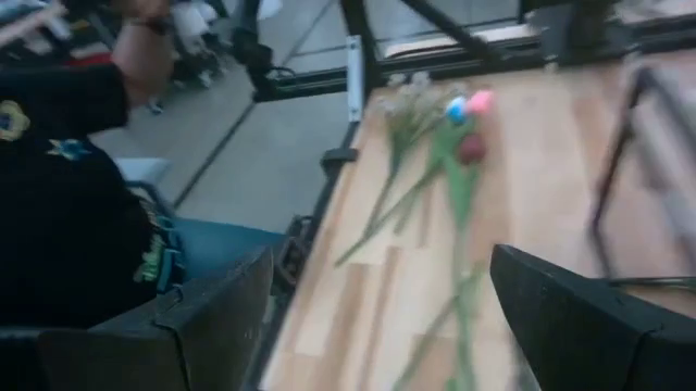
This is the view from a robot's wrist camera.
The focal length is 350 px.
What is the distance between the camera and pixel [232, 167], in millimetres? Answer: 2207 millimetres.
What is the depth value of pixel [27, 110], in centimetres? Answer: 48 centimetres.
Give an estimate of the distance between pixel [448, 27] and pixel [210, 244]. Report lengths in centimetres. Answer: 62 centimetres.
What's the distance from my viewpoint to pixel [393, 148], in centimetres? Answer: 54 centimetres.
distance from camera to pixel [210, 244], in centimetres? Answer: 76 centimetres.
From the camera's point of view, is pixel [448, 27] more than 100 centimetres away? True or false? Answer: False.
